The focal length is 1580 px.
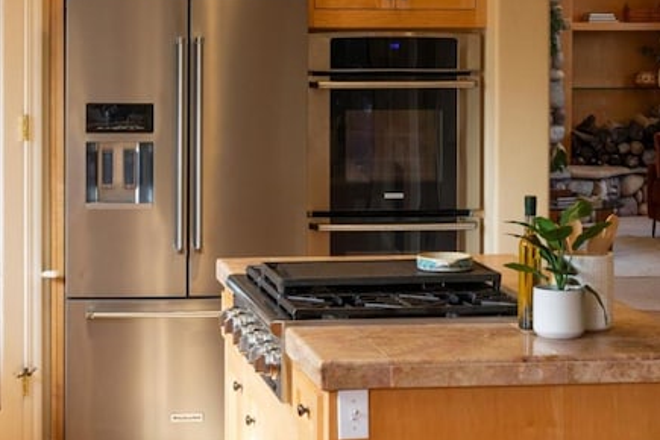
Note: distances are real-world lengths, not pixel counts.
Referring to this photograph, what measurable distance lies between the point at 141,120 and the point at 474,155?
1218mm

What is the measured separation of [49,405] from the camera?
5.79m

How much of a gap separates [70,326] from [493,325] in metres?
2.68

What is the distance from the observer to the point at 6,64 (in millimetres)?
5463

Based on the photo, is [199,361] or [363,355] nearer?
[363,355]

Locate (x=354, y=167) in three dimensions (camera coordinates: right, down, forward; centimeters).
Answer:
(9, -19, 576)

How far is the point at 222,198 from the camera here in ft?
18.6

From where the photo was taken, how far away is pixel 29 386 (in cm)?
566

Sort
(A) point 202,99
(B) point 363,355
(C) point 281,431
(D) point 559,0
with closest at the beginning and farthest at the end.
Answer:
(B) point 363,355 → (C) point 281,431 → (A) point 202,99 → (D) point 559,0

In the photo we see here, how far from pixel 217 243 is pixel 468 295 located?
2.17m

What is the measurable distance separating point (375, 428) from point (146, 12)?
9.61 feet

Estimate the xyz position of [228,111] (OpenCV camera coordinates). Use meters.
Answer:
(-0.36, -0.39, 5.64)

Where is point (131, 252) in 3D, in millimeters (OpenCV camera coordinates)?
(-710, 116, 5664)

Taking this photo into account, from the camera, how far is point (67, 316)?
5697 millimetres

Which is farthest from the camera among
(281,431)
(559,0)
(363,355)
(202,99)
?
(559,0)

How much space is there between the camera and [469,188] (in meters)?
5.80

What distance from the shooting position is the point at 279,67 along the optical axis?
18.5ft

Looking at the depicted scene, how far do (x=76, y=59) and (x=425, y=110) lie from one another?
4.16ft

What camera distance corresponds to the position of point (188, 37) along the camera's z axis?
18.4 feet

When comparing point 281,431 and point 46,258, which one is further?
point 46,258

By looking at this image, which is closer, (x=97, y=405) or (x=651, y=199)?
(x=97, y=405)

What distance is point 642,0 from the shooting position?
1502 centimetres

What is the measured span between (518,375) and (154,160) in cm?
287
